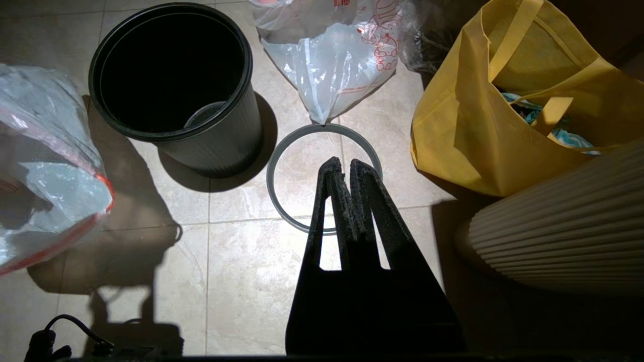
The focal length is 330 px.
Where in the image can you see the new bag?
[45,166]

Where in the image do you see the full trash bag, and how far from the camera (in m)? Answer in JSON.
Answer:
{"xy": [332, 55], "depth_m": 0.737}

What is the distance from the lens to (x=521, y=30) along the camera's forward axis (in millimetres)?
465

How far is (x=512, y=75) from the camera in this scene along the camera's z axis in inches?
21.14

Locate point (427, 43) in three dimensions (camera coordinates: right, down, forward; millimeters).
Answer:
(241, -323, 754)

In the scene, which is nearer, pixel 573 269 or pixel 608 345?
pixel 573 269

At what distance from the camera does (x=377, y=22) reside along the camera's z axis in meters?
0.748

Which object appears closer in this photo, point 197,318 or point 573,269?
point 573,269

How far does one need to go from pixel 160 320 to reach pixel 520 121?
0.701m

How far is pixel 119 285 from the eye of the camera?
25.62 inches

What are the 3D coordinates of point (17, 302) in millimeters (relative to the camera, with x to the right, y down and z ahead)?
(-614, 241, 643)

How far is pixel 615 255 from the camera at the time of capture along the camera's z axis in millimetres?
339

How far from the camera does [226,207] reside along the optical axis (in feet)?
2.283

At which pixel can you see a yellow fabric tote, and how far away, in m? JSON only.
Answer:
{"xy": [478, 125], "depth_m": 0.516}

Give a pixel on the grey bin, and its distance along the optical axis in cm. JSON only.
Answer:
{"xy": [221, 135], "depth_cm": 58.2}

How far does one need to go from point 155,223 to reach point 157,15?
40.9 centimetres

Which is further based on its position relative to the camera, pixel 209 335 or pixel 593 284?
pixel 209 335

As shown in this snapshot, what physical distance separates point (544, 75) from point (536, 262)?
0.279 m

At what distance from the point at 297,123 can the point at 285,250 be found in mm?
290

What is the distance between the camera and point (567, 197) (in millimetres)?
374

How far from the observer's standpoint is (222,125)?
566 mm
